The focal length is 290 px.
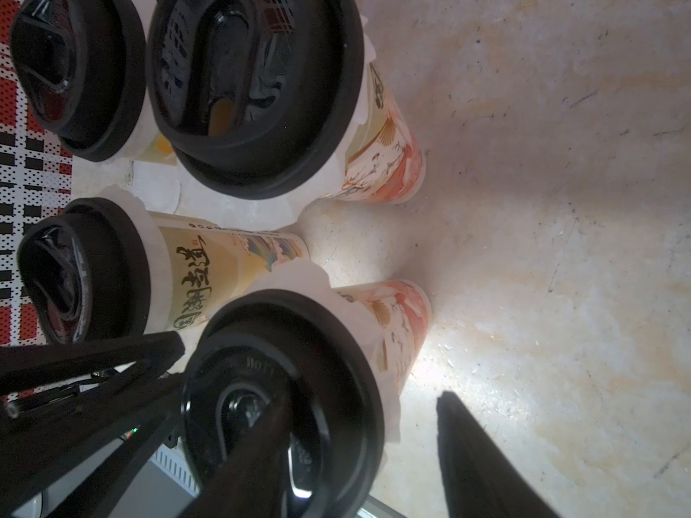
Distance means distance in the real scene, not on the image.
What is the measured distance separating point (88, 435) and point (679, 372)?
32.2 centimetres

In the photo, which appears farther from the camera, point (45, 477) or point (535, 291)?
point (535, 291)

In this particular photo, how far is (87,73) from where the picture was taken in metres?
0.149

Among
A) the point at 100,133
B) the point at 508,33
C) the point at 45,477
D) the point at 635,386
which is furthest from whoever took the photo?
the point at 508,33

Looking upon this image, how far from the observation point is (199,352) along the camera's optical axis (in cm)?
11.8

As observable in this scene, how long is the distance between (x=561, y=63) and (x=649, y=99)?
62 millimetres

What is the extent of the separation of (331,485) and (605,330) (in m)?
0.223

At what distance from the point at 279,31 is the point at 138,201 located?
5.07 inches

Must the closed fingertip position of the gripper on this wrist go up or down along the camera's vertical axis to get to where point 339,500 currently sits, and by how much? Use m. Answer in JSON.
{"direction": "down", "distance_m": 0.028}

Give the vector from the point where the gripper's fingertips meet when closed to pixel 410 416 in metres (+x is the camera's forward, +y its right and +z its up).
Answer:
(0.178, 0.056, -0.089)

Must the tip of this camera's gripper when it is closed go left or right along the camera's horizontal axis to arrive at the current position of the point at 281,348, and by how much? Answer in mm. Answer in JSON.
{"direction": "left", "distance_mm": 27}

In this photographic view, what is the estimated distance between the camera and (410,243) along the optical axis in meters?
0.266

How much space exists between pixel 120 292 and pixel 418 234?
8.44 inches

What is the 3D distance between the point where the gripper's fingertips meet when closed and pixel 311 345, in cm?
2.8

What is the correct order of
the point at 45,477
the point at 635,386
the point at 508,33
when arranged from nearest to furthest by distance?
the point at 45,477 < the point at 635,386 < the point at 508,33

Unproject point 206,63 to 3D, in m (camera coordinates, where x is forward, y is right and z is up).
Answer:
(0.108, -0.050, 0.067)

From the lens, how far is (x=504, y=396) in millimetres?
235

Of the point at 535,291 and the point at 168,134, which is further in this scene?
the point at 535,291

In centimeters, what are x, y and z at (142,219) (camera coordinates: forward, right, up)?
(16.7, -11.2, 2.0)

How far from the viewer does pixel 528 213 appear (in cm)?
22.1

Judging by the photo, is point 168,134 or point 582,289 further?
point 582,289

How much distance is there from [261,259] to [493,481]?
0.720 ft

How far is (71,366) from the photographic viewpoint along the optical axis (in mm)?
119

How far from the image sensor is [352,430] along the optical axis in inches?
3.79

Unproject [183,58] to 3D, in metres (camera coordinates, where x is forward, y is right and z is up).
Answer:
(0.110, -0.060, 0.069)

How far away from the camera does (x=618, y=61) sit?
0.626ft

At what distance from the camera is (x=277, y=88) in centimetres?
9.5
